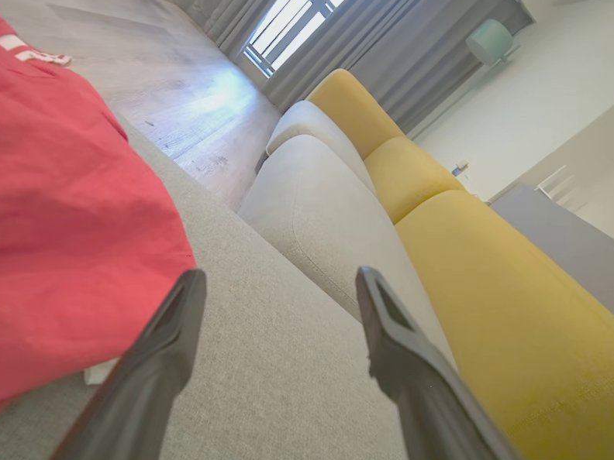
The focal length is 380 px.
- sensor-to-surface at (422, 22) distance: 3.38 metres
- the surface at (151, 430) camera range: 0.06 metres
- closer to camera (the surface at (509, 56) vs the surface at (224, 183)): The surface at (224, 183)
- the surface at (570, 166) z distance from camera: 1.86 metres
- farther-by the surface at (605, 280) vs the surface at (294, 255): 0.54 metres
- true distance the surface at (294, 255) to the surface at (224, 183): 0.91 metres
